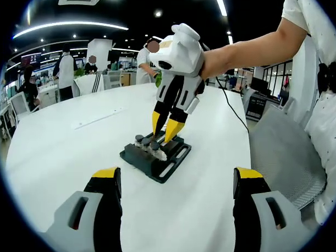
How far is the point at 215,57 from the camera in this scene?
17.3 centimetres

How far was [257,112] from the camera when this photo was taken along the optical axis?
235.2cm

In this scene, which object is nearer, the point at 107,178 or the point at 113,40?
the point at 107,178

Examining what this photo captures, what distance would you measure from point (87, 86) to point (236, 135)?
3.982ft

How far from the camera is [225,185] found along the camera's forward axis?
0.693 feet

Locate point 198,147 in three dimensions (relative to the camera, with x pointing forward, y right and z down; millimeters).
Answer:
(338, 92, 64)

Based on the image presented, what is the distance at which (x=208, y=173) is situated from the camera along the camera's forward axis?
248 mm

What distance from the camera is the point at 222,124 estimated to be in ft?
1.596

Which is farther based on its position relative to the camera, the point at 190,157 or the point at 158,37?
the point at 158,37

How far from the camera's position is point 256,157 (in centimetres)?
28.5

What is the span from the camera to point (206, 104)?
77.7 cm

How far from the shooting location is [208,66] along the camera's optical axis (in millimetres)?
179

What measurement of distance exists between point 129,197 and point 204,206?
0.452 ft

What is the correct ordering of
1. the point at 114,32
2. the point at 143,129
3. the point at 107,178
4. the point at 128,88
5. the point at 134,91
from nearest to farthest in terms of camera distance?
the point at 107,178, the point at 143,129, the point at 134,91, the point at 128,88, the point at 114,32

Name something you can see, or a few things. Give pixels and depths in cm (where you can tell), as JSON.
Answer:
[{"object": "dark grey rubber stopper", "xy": [146, 141], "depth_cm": 24.3}, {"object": "small black vise", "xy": [160, 163], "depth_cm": 24.0}, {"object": "grey mesh chair", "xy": [286, 151]}]

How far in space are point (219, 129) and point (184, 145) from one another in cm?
20.6

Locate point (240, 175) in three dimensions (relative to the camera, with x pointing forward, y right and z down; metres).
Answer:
(0.082, 0.064, 0.046)

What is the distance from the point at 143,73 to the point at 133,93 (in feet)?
2.734
